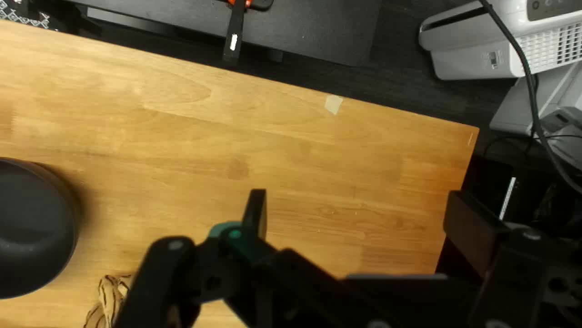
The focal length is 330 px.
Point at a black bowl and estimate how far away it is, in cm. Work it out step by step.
Position in the image: (39, 208)
Edges: (39, 166), (39, 288)
Apparent size = 288 - 166 = 122 px
Actual size ~ 14.7 cm
Distance = focal length * actual size / apparent size = 330 * 14.7 / 122 = 39.8 cm
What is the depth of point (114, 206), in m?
0.453
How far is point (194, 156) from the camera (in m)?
0.458
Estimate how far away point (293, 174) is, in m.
0.490
